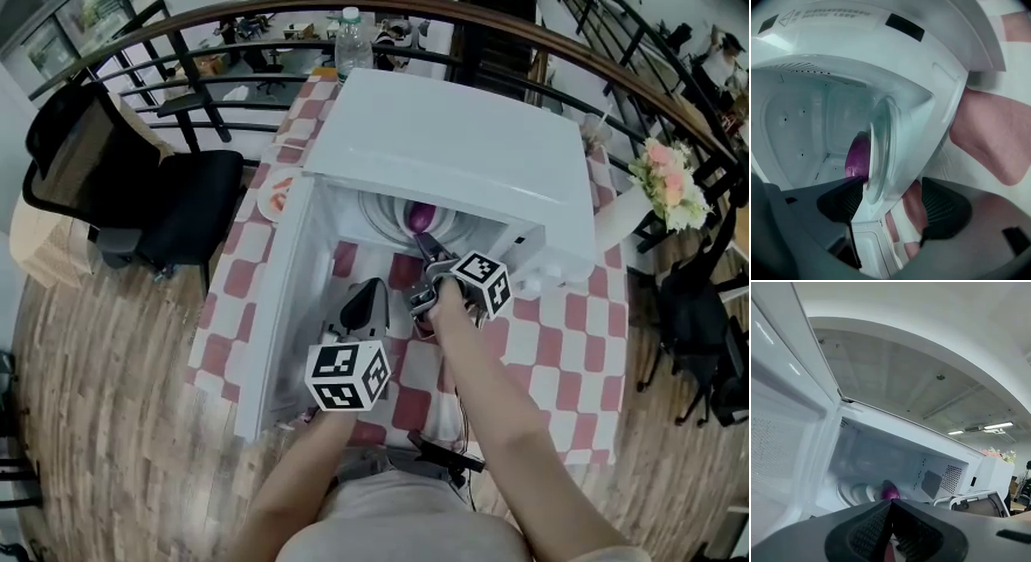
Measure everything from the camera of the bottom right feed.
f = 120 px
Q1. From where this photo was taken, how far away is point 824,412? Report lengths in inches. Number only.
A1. 5.6

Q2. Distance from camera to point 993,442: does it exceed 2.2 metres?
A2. Yes.

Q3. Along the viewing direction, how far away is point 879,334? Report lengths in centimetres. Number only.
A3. 126.4

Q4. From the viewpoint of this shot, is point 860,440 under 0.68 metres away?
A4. Yes.

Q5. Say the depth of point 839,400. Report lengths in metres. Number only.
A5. 0.182

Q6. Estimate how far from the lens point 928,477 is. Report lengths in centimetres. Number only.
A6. 36.3

